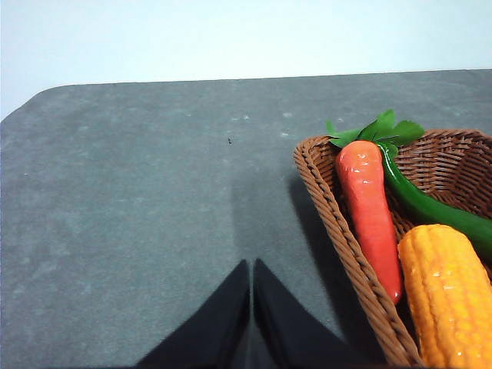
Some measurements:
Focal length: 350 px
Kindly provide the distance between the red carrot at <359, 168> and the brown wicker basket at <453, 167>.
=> They're about 12.5 cm apart.
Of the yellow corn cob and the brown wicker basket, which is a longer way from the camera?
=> The more distant is the brown wicker basket.
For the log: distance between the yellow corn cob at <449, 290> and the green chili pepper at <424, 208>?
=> Straight line: 11.6 cm.
